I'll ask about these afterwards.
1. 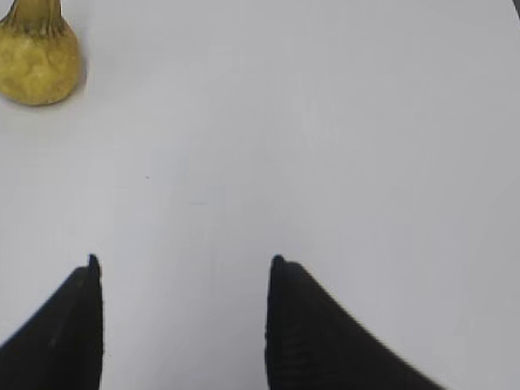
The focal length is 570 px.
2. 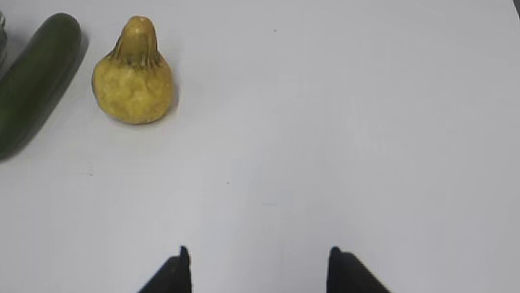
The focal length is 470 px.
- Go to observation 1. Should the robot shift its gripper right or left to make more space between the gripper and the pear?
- right
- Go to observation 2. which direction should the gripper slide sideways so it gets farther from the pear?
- right
